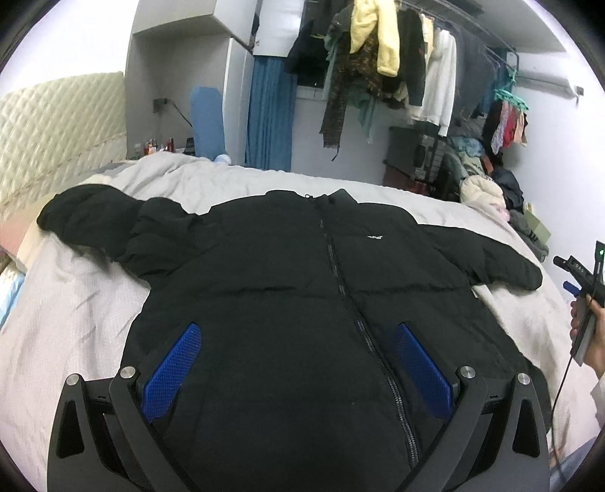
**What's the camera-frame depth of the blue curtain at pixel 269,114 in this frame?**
176.7 centimetres

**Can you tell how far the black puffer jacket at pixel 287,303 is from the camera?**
30.1 centimetres

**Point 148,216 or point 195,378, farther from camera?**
point 148,216

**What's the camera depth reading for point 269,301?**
30.1 centimetres

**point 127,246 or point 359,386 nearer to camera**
point 359,386

